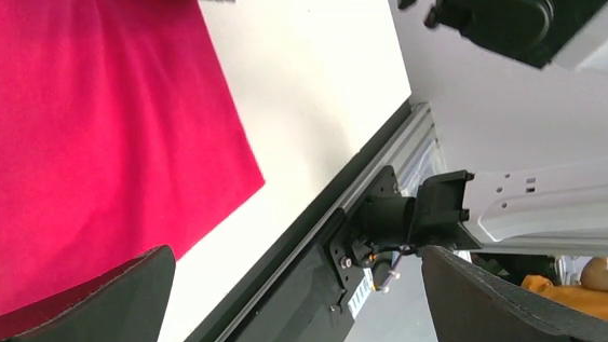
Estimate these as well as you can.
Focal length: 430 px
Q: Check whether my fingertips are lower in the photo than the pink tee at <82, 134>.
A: Yes.
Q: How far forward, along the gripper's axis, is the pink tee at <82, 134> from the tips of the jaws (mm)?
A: Approx. 117 millimetres.
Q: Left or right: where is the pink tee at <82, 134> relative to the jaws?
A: Left.
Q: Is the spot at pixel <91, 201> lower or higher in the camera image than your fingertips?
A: Higher.
